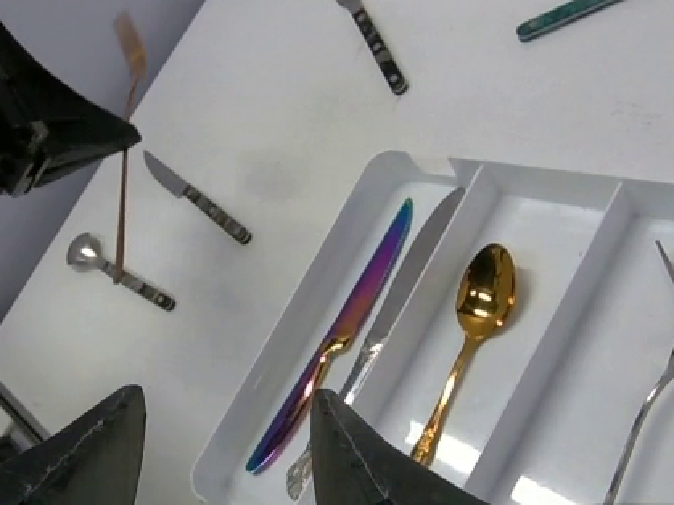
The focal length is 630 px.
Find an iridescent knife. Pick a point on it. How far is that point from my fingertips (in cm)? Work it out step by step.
Where the fingertips would meet: at (224, 405), depth ≈ 14.9 cm
Iridescent knife: at (365, 295), depth ≈ 42.6 cm
Ahead = object depth − fingertip depth = 42.6 − 14.9 = 27.7 cm
Right of the fingertips ≈ 8.4 cm
Down from the fingertips ≈ -3.8 cm
Total distance = √(ahead² + right² + down²) = √(27.7² + 8.4² + (-3.8)²) = 29.2 cm
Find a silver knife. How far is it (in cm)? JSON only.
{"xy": [172, 182], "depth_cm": 63.2}
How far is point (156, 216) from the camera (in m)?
0.630
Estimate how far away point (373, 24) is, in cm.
54.1
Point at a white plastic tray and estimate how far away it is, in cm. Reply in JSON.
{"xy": [550, 396], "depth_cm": 32.7}
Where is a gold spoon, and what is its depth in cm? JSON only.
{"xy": [483, 296], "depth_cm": 35.7}
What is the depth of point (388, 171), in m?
0.440
